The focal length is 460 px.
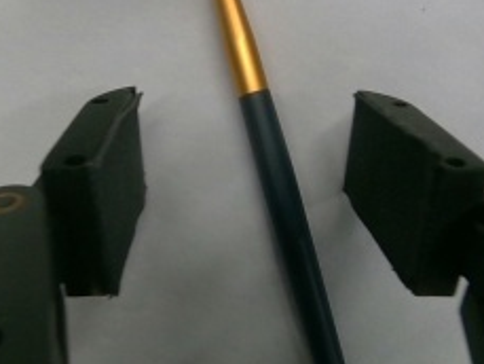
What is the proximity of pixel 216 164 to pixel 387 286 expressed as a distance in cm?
5.0

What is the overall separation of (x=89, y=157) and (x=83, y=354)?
0.190ft

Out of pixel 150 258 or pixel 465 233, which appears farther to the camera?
pixel 150 258

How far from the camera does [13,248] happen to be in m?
0.059

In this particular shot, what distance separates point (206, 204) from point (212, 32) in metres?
0.041

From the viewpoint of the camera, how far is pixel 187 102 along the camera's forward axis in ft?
0.357

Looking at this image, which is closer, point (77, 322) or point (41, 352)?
point (41, 352)

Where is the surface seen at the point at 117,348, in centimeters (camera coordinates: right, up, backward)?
(-2.9, -3.8, -10.6)

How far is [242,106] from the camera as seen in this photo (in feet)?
0.354

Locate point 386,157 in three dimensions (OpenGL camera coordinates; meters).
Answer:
(0.026, 0.005, -0.085)

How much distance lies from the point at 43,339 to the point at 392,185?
0.201 feet

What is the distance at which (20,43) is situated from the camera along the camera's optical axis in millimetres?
105

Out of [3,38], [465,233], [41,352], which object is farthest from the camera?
[3,38]

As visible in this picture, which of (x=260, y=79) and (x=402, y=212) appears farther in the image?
(x=260, y=79)

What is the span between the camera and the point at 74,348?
10.5cm

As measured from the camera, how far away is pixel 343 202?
111mm

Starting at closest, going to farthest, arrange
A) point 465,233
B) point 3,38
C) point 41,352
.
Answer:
point 41,352
point 465,233
point 3,38

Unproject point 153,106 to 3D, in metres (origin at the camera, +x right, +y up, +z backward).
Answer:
(-0.021, 0.018, -0.108)

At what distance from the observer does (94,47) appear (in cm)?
10.7

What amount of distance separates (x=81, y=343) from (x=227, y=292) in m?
0.036

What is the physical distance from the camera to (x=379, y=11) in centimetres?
11.3

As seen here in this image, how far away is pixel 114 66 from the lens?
0.107 metres

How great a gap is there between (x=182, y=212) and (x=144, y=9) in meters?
0.050
